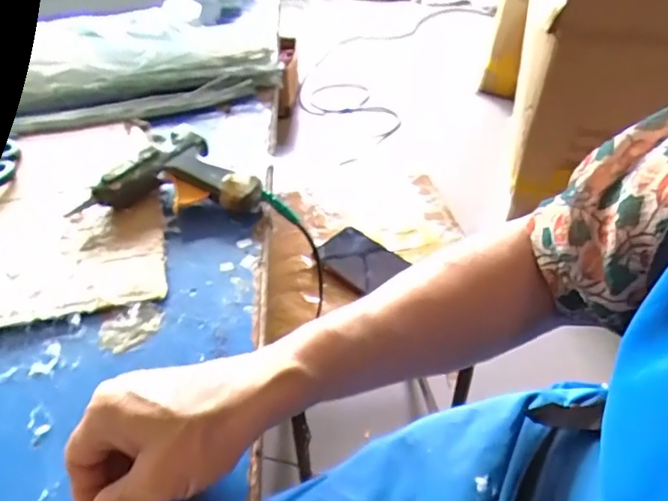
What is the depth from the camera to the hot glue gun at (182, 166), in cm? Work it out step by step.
Opposite edges: (69, 211), (256, 206)
True span across the view ≈ 16.8 cm
Span in pixels = √((256 - 69)² + (211 - 206)²) = 187 px
Focal length ≈ 520 px
Depth = focal length · true span / span in pixels = 520 · 16.8 / 187 = 46.7 cm
